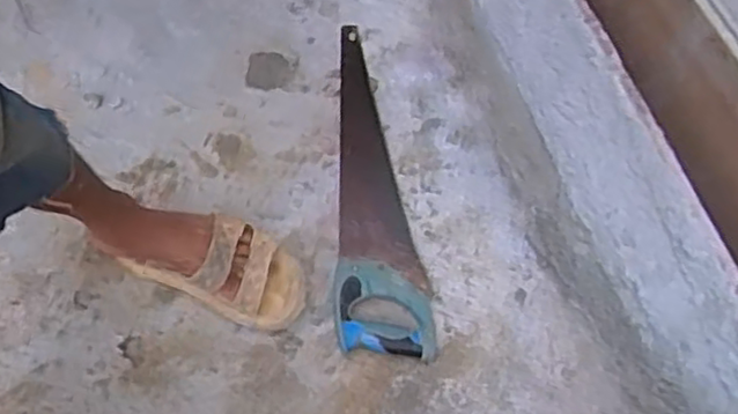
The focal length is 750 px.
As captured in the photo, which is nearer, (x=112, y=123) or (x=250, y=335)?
(x=250, y=335)

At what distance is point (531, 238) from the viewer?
3.412 ft

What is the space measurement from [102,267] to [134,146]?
20.1 cm

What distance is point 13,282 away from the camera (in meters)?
1.026

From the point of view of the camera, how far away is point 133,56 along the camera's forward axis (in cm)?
121.3

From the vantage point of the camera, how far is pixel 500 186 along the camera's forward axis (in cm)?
108.8

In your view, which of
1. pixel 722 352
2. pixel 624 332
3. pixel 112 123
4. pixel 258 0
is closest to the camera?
pixel 722 352

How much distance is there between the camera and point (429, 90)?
3.806 ft

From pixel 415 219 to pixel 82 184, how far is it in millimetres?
452

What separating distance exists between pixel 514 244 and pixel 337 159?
29.0 centimetres

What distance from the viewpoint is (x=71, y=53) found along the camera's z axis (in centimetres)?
120.0

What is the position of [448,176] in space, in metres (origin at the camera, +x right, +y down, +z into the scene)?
(0.117, -0.045, 1.109)

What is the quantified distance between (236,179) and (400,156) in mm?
246

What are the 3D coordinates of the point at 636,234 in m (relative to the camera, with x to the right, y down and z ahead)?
(0.303, 0.031, 0.852)

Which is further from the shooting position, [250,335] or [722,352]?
[250,335]

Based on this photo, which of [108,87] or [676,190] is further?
[108,87]

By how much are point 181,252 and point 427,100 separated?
1.479ft

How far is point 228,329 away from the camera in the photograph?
100.4 cm

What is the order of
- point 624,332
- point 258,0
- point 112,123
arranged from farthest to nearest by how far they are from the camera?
point 258,0 > point 112,123 > point 624,332

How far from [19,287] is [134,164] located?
231 mm

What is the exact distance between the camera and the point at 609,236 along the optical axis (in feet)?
2.949

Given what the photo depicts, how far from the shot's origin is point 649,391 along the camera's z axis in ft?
2.900

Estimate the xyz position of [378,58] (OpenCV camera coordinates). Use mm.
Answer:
(16, -239, 1208)
